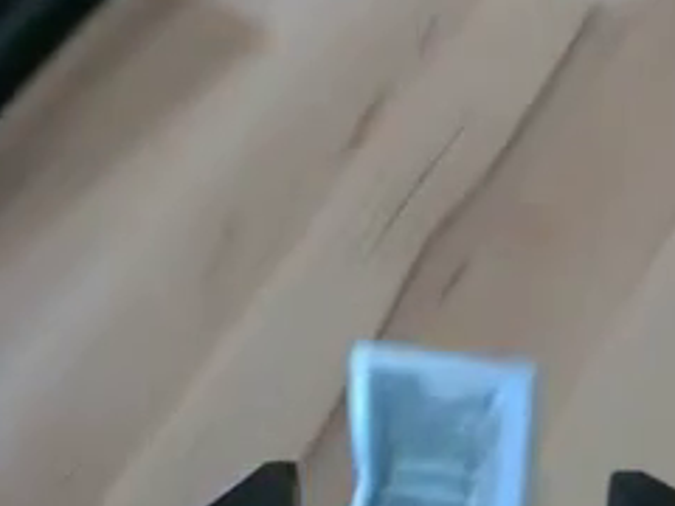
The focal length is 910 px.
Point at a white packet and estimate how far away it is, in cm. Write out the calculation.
Position in the image: (440, 406)
Edges: (352, 448), (526, 465)
Size in pixels = √((526 − 352)² + (465 − 448)²) = 175 px
Real size ≈ 4.6 cm
Depth = focal length × real size / size in pixels = 910 × 4.6 / 175 = 23.9 cm
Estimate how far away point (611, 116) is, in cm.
27.6
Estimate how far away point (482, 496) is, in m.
0.24
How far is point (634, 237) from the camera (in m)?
0.26
